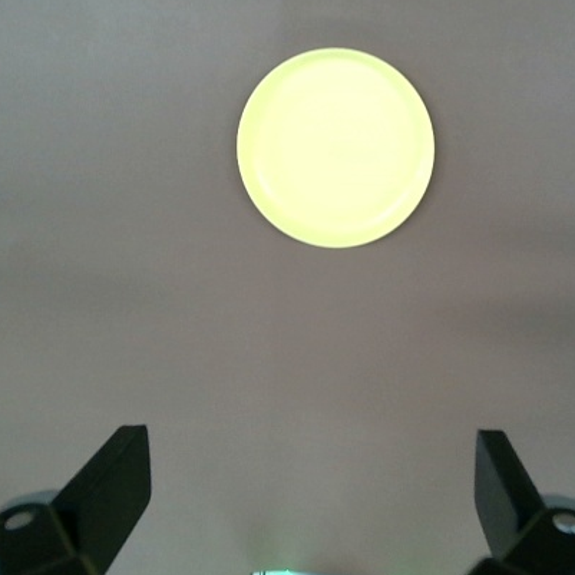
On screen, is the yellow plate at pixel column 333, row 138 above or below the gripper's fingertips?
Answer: Above
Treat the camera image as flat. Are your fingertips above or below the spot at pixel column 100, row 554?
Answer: Above
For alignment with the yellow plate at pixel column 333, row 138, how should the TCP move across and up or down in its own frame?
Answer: Left by 0.2 inches, up by 4.5 inches
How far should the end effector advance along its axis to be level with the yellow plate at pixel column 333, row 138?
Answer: Approximately 15.2 inches
